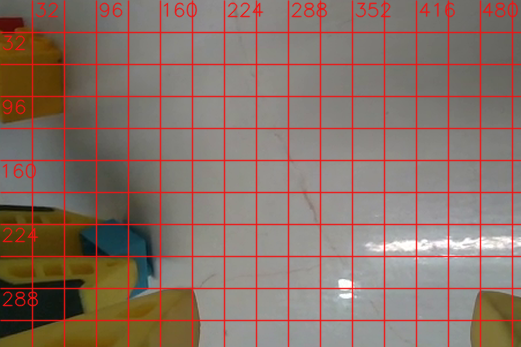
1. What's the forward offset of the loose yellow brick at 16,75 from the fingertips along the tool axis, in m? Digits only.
0.157
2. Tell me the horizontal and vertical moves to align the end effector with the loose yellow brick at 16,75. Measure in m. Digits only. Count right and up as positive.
(-0.166, 0.002)
